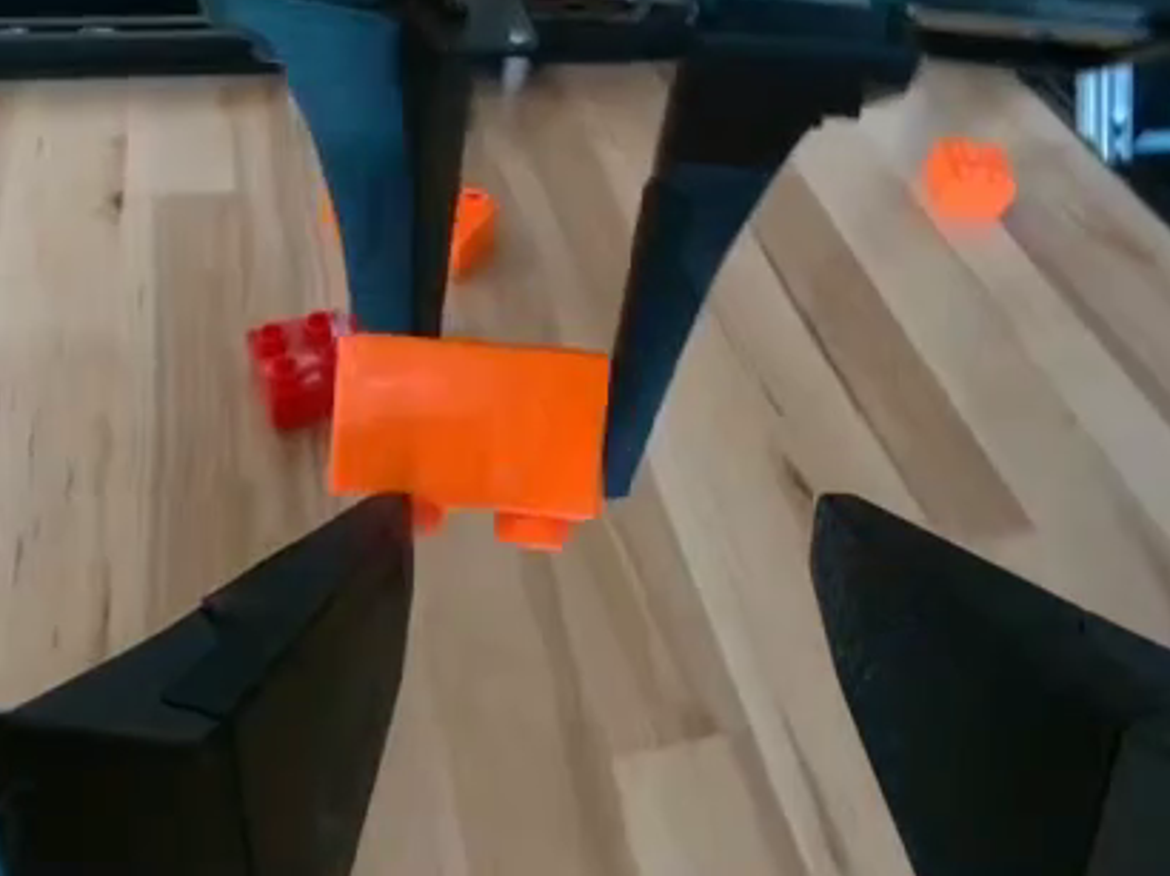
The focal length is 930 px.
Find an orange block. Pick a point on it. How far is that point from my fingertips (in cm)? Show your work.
Where the fingertips would meet: pixel (631, 541), depth: about 11.0 cm
Orange block: pixel (466, 415), depth: about 13.0 cm
Ahead = object depth - fingertip depth = 13.0 - 11.0 = 2.0 cm
Right of the fingertips: about -2.1 cm
Down from the fingertips: about -1.4 cm
Distance = sqrt(ahead^2 + right^2 + down^2) = sqrt(2.0^2 + (-2.1)^2 + (-1.4)^2) = 3.2 cm
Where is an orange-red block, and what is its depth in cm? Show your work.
Position in the image: (968, 172)
Opposite edges: (923, 179), (1014, 179)
Span in pixels = 1014 - 923 = 91 px
True span: about 4.1 cm
Distance from the camera = focal length * true span / span in pixels = 930 * 4.1 / 91 = 41.9 cm
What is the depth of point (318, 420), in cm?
31.2
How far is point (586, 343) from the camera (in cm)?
35.3
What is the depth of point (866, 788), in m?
0.258
